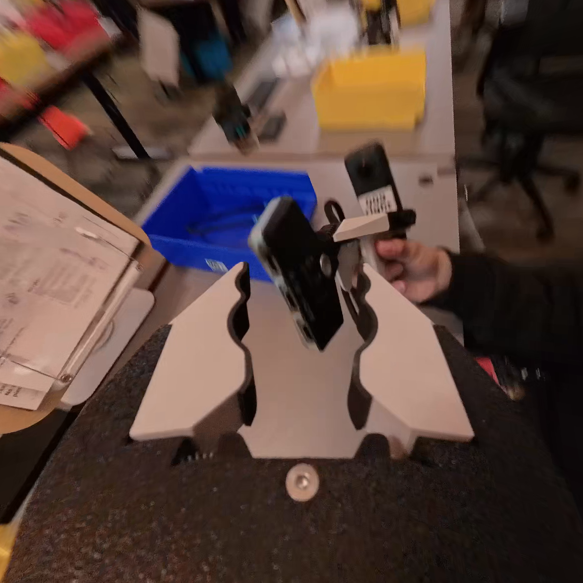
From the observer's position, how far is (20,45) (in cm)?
140.0

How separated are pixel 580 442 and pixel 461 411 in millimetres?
420

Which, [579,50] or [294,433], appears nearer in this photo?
[294,433]

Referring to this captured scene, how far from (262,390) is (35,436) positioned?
374 millimetres

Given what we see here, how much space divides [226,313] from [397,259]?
21.3 centimetres

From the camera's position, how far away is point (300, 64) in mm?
1092

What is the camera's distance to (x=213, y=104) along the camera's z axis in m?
2.760

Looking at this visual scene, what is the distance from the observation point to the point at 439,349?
0.267 ft

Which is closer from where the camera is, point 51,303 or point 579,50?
point 51,303

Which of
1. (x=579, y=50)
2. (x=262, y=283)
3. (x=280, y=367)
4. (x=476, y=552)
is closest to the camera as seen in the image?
(x=476, y=552)

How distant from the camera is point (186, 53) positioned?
110.57 inches

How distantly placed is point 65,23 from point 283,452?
2304 mm

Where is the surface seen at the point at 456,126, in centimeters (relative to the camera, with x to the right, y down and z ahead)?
(117.7, -117.3, 191.3)

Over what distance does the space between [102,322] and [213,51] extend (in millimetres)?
3505

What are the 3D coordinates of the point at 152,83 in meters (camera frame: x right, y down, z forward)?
(-1.620, -2.446, 3.354)

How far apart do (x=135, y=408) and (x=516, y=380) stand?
1.713ft

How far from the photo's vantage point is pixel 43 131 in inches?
123.42

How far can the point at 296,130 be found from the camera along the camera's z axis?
0.840m

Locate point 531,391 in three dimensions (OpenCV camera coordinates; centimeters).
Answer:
(36.0, 15.0, 39.1)

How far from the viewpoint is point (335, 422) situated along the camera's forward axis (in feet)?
1.250

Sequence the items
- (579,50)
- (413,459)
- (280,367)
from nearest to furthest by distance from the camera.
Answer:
(413,459) → (280,367) → (579,50)

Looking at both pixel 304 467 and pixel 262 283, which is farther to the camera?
pixel 262 283

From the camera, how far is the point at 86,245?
1.443ft
